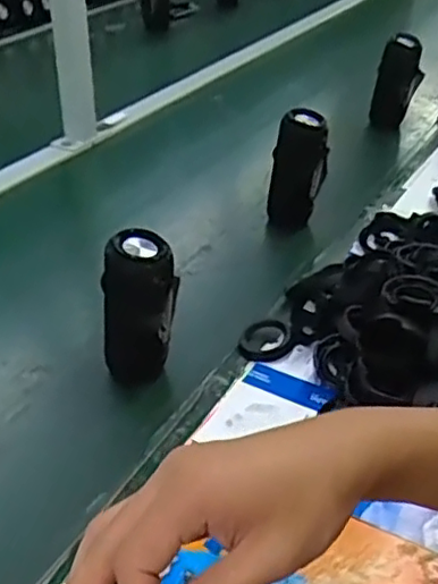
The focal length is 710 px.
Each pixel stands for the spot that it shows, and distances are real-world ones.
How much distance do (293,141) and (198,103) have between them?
0.496m

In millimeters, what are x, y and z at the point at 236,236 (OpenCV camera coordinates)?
(25, -74, 1025)

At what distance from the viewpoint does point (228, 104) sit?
1.467 meters

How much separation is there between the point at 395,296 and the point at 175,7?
168.1 cm

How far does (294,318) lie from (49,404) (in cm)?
29.5

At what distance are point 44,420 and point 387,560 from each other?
1.096 ft

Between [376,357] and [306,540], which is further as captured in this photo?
[376,357]

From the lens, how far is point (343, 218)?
1.110m

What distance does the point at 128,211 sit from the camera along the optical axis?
126.3 cm

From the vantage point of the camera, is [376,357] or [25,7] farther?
[25,7]

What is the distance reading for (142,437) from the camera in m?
0.662

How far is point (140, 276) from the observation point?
2.213 ft

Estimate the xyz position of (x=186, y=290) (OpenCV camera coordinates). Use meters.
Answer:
(-0.042, 0.002, 0.926)

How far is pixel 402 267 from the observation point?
76.3 cm

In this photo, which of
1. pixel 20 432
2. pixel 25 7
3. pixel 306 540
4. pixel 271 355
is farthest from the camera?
pixel 25 7

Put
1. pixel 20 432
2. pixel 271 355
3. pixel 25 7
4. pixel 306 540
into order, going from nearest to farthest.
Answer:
pixel 306 540, pixel 20 432, pixel 271 355, pixel 25 7

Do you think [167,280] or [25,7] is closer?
[167,280]

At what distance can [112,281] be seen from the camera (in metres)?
0.680

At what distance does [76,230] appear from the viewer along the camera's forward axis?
123.3 cm

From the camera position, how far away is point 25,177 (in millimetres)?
1212

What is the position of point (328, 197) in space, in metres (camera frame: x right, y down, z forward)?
(0.164, -0.135, 1.090)

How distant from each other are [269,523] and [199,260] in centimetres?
66.3

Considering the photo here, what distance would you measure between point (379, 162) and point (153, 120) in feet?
1.427
